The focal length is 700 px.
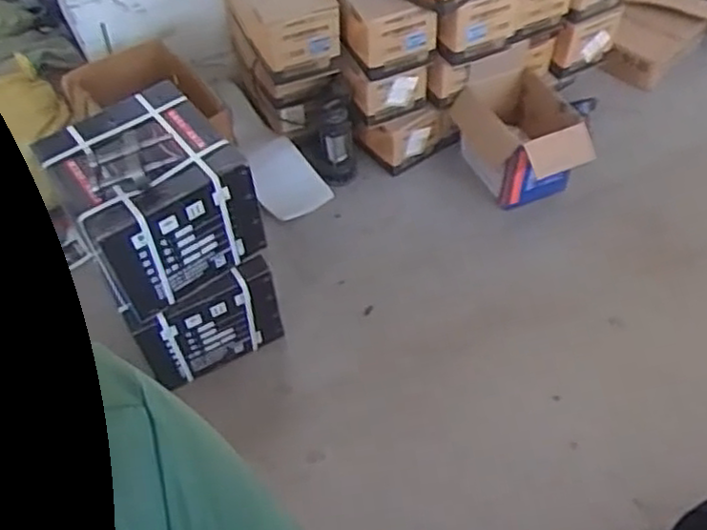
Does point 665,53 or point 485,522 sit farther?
point 665,53

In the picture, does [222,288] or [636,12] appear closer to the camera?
[222,288]

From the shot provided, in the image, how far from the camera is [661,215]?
2.112 m

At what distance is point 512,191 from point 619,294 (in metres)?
0.442

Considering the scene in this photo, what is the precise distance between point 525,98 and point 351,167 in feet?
1.912

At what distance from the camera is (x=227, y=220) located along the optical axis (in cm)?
162.6

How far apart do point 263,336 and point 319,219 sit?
0.482 meters

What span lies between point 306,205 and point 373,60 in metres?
0.501

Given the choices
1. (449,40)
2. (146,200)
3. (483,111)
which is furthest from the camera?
(483,111)

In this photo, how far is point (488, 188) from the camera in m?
2.151

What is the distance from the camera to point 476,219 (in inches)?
85.82

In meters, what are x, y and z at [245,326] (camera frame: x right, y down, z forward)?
(-0.281, 0.160, 1.831)

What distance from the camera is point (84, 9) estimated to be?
2.349 metres

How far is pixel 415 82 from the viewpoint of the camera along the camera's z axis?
82.05 inches

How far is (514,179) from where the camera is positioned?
2.075 meters

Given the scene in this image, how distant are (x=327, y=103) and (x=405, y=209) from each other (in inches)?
16.28

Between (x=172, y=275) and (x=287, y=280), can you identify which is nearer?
(x=172, y=275)

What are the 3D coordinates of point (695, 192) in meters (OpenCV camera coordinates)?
(1.063, -0.227, 2.188)

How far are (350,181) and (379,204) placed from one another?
0.420 feet

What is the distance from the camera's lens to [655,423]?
1715 millimetres

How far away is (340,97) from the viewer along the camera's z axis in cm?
217.4

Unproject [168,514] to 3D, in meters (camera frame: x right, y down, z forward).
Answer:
(-0.067, 0.090, 0.254)

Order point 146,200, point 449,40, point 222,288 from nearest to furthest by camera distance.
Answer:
point 146,200, point 222,288, point 449,40
